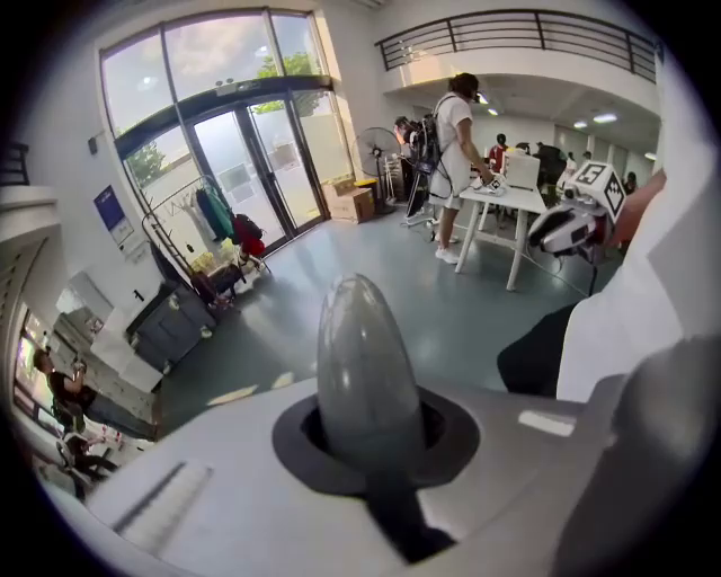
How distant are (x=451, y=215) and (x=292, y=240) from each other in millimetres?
2586

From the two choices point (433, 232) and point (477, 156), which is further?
point (433, 232)

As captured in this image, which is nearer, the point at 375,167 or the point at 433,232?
the point at 433,232

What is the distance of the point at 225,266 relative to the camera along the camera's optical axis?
205.2 centimetres

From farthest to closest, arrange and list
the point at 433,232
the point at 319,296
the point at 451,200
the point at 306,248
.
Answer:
the point at 306,248
the point at 433,232
the point at 319,296
the point at 451,200

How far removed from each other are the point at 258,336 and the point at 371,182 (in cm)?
306.4

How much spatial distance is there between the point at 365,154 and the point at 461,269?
9.116 feet

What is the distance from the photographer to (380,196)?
309.4cm

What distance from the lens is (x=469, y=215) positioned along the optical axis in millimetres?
2234

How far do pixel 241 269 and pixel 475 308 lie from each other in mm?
2731

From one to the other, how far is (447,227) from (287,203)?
2502 mm

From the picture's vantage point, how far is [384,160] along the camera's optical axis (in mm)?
2690

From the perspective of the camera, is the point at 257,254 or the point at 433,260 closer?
the point at 433,260

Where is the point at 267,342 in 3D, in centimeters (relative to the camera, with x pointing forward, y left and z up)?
(139.7, 87.0, -50.8)

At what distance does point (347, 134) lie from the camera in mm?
2576

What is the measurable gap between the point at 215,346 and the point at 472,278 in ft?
8.920

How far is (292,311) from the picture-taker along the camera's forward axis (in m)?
1.609

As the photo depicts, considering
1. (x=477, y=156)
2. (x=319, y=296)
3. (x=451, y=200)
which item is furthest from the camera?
(x=319, y=296)

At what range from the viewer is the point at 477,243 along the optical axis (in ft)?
5.657

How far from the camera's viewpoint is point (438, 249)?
1662 millimetres

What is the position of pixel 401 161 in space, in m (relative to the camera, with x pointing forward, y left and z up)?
(2.581, -0.684, 2.211)

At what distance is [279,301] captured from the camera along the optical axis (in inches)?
69.29

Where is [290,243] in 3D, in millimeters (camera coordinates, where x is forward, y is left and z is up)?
(2811, 1278, 748)
